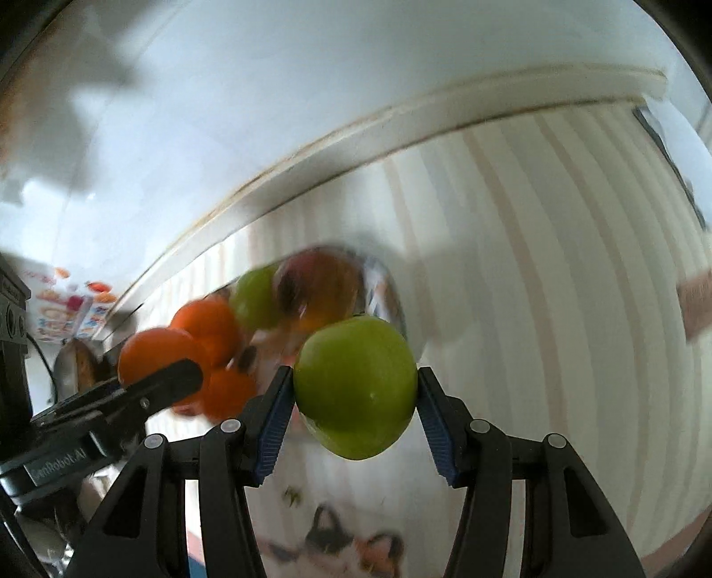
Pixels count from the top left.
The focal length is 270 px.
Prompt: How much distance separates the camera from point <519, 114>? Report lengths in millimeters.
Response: 187mm

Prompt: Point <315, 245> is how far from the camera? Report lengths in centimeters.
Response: 26.4cm

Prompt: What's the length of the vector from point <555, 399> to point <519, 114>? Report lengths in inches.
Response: 10.2in

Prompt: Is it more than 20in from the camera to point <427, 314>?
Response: no

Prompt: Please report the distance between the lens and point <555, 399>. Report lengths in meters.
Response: 0.147m

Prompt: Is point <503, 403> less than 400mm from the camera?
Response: yes

